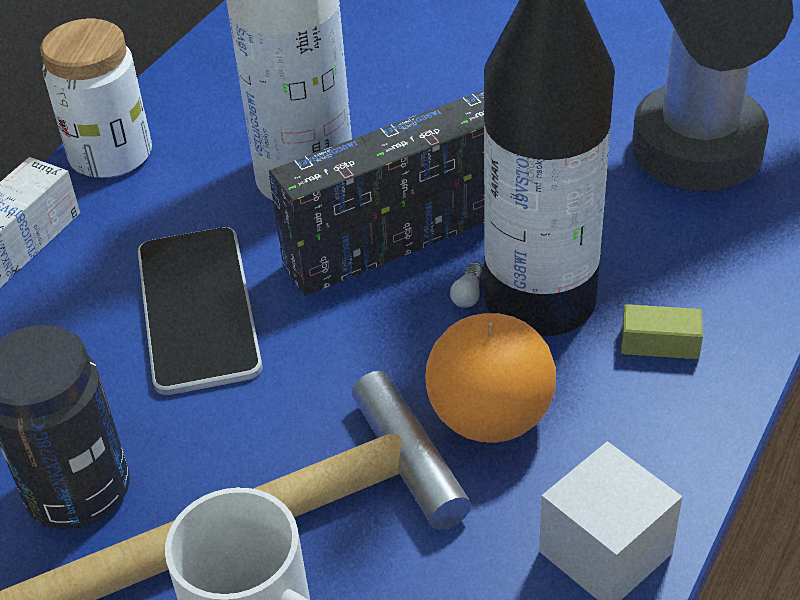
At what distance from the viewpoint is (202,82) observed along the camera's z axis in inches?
43.24

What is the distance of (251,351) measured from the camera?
86.8 centimetres

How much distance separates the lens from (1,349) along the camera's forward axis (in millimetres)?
728

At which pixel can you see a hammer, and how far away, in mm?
(295, 489), 766 mm

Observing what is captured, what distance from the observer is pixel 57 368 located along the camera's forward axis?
28.19 inches

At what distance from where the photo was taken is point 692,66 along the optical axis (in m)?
0.920

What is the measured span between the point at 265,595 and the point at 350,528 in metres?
0.143

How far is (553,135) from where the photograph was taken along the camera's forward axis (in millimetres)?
757

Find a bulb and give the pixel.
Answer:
[467, 286]

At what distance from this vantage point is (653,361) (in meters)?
0.856

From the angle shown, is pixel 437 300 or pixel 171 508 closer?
pixel 171 508

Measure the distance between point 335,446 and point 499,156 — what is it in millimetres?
205

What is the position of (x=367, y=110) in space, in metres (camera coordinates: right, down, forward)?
(-0.026, -0.152, 1.060)

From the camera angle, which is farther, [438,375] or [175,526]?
[438,375]

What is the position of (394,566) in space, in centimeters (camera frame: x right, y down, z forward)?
(-0.3, 15.2, 75.5)

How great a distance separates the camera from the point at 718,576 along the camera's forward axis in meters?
1.536

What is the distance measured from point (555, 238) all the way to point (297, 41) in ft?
0.730

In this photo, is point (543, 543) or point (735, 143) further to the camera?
point (735, 143)

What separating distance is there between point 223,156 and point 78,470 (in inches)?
13.93
